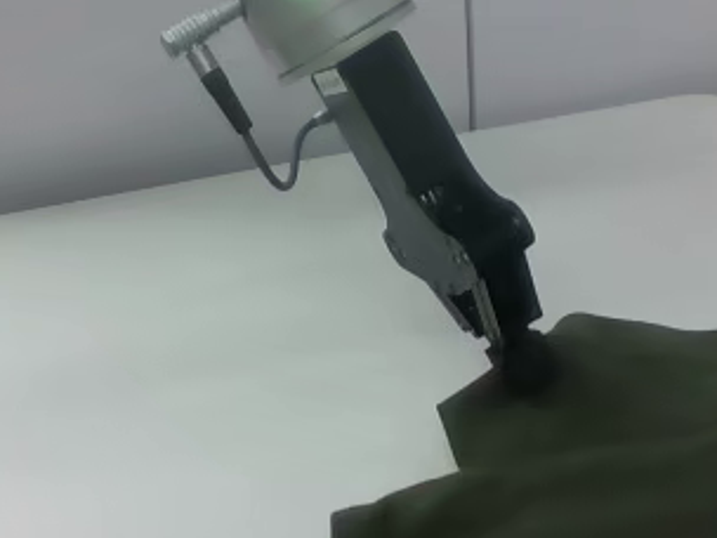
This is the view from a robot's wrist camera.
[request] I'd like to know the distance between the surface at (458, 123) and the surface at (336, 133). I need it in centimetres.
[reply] About 8.2 cm, straight-line.
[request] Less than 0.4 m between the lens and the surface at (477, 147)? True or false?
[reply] False.
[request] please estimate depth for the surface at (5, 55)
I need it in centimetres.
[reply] That's 84.2 cm.
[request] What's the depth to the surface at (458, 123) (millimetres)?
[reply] Estimated at 928 mm.
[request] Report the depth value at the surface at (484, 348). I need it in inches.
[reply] The surface at (484, 348) sits about 25.4 in away.
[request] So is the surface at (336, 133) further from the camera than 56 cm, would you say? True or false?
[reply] True.
